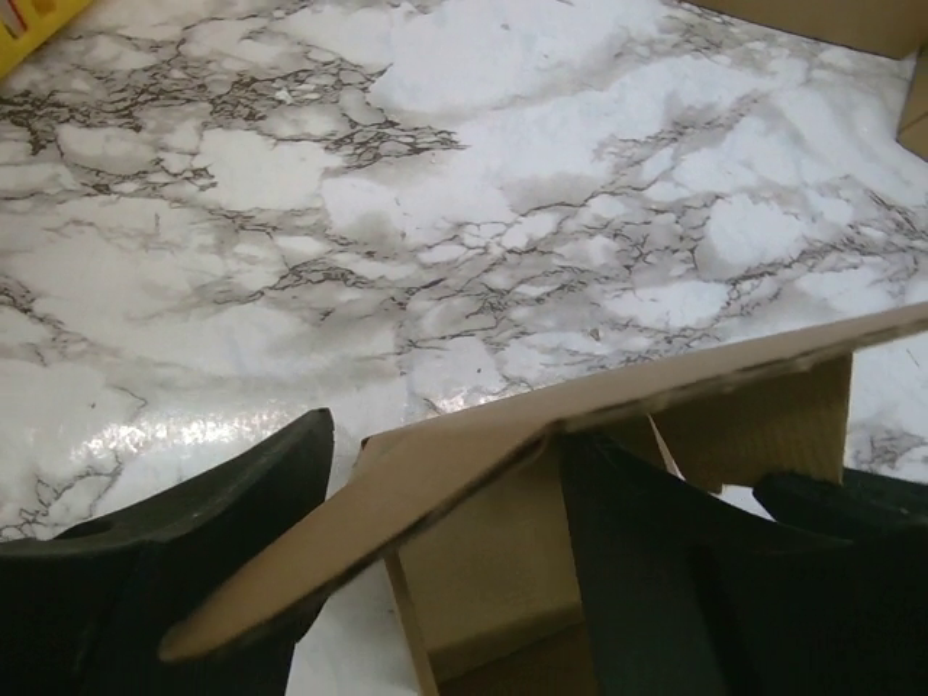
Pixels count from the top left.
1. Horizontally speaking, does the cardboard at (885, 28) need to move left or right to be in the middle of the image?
left
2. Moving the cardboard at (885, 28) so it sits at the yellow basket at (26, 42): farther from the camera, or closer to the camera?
closer
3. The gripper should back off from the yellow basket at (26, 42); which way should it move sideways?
right
